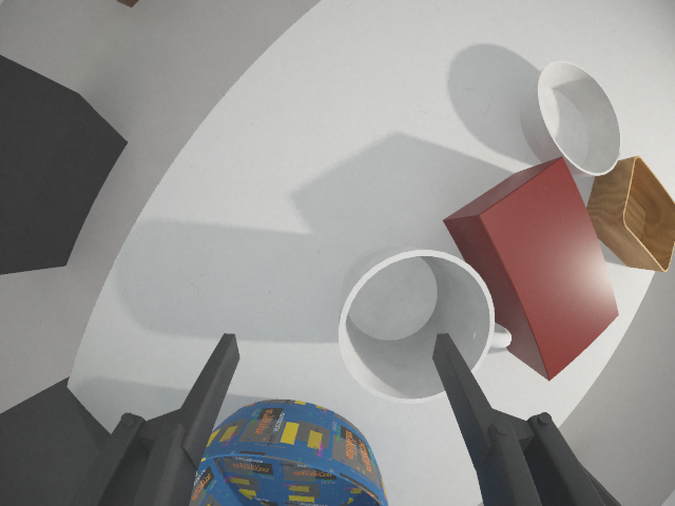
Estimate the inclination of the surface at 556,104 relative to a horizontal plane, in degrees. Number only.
0
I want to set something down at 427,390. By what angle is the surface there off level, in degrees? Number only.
89
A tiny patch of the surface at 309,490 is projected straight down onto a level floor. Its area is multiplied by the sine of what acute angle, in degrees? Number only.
90
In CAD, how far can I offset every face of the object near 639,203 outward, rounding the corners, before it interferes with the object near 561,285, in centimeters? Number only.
6
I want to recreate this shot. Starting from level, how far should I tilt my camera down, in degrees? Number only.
86
